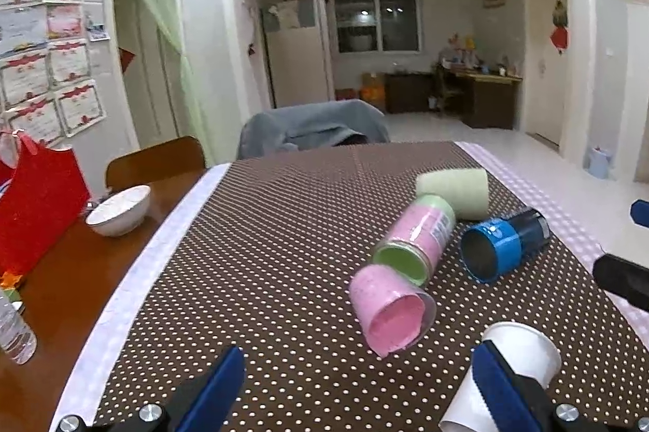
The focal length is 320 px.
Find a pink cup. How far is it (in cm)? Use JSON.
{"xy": [393, 310], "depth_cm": 26.7}
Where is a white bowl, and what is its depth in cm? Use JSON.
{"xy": [110, 219], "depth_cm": 48.7}
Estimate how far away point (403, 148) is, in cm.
75.1
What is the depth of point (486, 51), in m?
3.642
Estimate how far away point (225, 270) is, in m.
0.404
